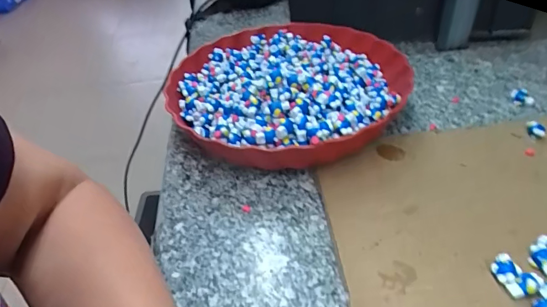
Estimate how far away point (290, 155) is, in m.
0.418
